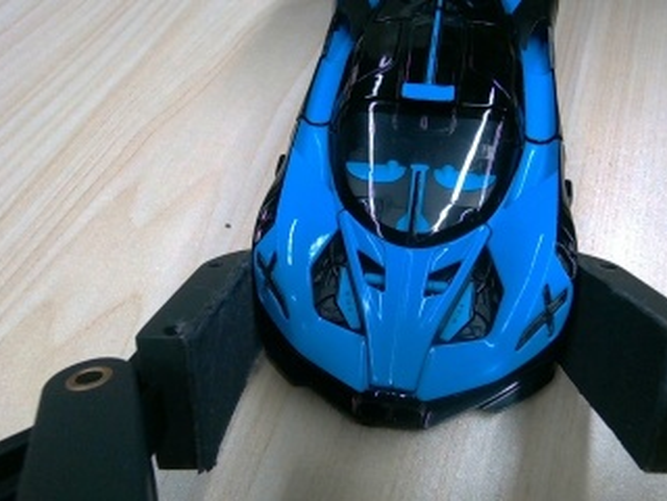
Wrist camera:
Prompt: Which sits closer to the camera, the car near (413, 157) or point (130, 439), in this frame?
Response: point (130, 439)

Prompt: What's the z-distance of point (228, 86) from the camera? (Unit: inches)
Response: ~6.1 inches

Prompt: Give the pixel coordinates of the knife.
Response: not visible

Prompt: How far does point (590, 165) sit from point (3, 222)? (Unit: inches)
Response: ~6.7 inches

